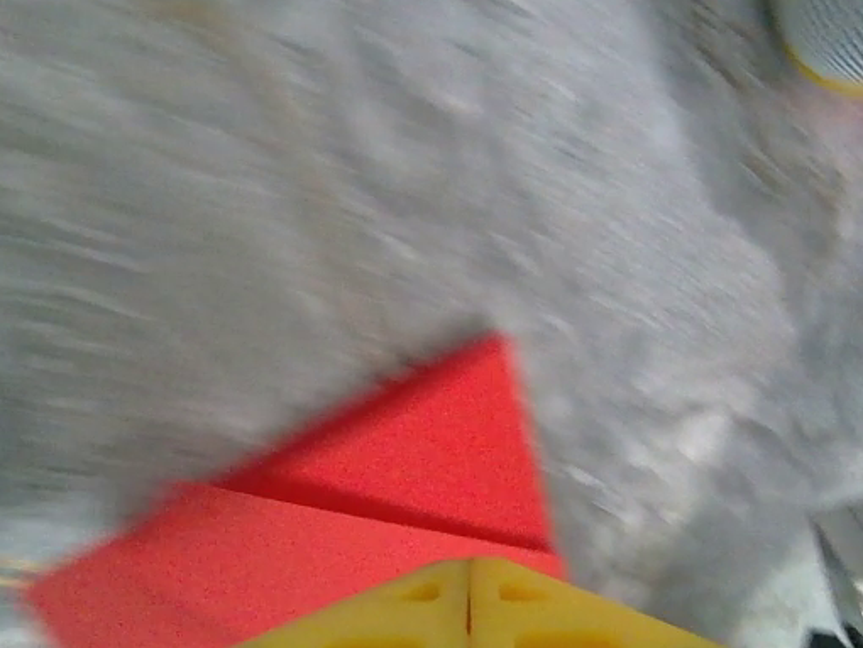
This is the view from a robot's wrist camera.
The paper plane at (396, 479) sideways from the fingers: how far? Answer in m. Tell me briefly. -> Just about 0.013 m left.
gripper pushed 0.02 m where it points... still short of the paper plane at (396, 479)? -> Yes.
